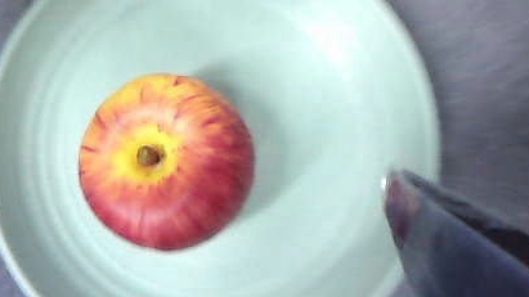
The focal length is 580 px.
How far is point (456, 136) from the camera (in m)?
0.270
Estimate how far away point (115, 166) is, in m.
0.211
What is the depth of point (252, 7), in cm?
28.0
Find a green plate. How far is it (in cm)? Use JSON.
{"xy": [245, 8], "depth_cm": 28.1}
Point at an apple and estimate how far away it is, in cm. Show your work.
Pixel: (167, 154)
Opposite edges: (104, 224), (227, 101)
Apparent span = sqrt((227 - 104)^2 + (224 - 101)^2) = 174 px
True span: about 6.4 cm
Distance = focal length * true span / apparent span = 580 * 6.4 / 174 = 21.3 cm
